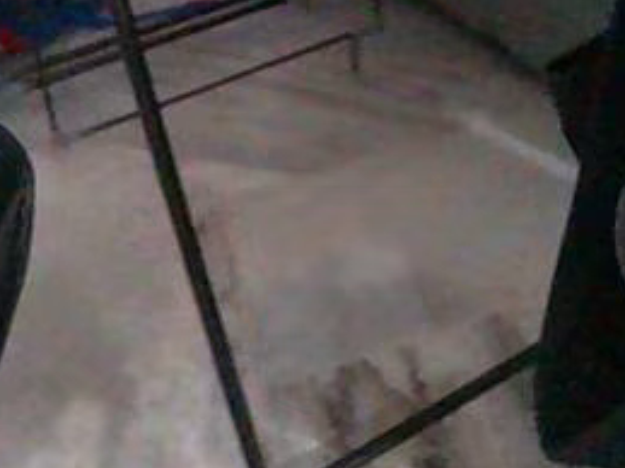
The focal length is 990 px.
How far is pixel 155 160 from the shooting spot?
2.428 ft

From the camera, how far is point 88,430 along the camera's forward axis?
3.217 feet

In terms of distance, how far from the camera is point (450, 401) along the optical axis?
96.9cm

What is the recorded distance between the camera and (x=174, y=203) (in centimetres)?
75.2

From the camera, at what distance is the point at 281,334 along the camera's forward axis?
1063 millimetres

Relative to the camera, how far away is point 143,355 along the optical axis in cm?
104.3

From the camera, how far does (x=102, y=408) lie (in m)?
0.998

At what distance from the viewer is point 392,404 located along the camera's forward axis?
3.290 feet

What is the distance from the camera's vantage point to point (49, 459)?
3.147ft
